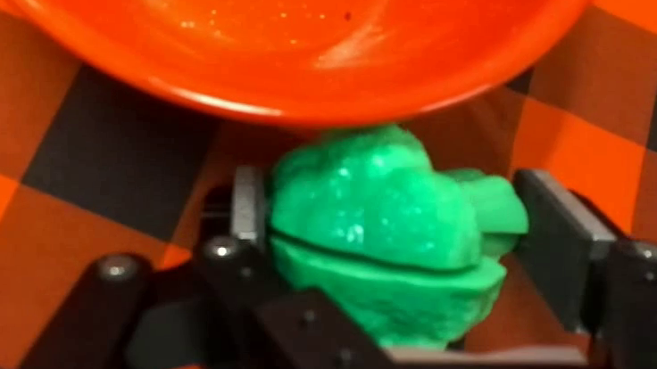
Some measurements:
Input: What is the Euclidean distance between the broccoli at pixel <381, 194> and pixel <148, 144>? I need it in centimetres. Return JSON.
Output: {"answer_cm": 6.8}
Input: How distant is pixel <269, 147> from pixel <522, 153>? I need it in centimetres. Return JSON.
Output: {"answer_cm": 7.5}
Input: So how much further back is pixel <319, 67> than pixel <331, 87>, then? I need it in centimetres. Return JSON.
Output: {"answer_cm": 3.2}
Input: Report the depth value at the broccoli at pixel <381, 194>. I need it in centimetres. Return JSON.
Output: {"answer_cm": 13.7}
